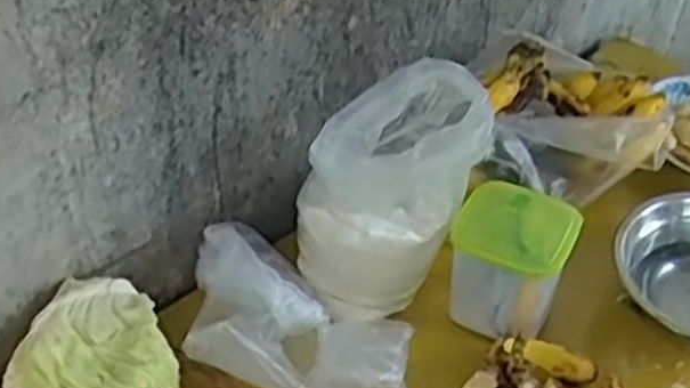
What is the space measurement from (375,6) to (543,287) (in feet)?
0.95

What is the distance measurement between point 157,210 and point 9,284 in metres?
0.13

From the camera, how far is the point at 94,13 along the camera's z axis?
595 mm

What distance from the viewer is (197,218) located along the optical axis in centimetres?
78.4

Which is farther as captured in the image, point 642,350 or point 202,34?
point 642,350

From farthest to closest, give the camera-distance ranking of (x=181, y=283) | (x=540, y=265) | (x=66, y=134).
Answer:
1. (x=181, y=283)
2. (x=540, y=265)
3. (x=66, y=134)

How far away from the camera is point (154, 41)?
0.65 metres

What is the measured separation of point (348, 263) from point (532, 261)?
0.16 meters

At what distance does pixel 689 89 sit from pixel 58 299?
0.71m

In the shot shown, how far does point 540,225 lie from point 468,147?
9.2 centimetres

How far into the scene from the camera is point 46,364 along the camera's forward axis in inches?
25.25

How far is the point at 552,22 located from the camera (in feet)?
3.44

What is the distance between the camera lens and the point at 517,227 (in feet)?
2.40

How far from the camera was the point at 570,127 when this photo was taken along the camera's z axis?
83.8 cm

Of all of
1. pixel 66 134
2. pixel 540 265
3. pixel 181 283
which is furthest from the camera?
pixel 181 283

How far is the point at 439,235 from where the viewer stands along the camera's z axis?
0.74m

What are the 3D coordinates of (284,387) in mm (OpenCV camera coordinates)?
(-46, 148, 684)

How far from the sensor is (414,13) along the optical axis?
2.768ft

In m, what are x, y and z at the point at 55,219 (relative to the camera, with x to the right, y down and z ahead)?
(-0.214, 0.019, 0.669)

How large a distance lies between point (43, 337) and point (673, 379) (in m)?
0.51

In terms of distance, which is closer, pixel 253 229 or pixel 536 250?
pixel 536 250

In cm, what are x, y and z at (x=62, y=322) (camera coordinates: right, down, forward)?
(-20.4, 9.3, 65.6)

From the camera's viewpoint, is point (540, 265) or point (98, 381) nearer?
point (98, 381)
